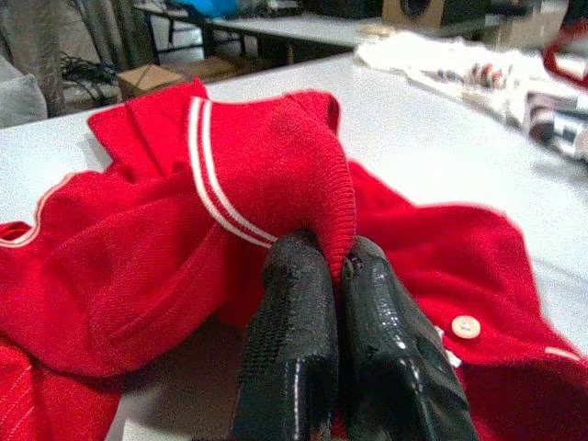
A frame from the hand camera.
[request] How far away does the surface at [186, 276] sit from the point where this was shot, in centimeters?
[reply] About 13.9 centimeters.
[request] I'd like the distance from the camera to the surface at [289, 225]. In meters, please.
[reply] About 0.100 meters.
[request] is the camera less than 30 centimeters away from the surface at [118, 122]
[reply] No.
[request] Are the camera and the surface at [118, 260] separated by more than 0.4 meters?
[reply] No.
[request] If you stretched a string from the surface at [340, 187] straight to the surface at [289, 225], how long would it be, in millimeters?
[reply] About 22 millimeters.
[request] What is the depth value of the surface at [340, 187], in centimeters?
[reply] About 8.4 centimeters.
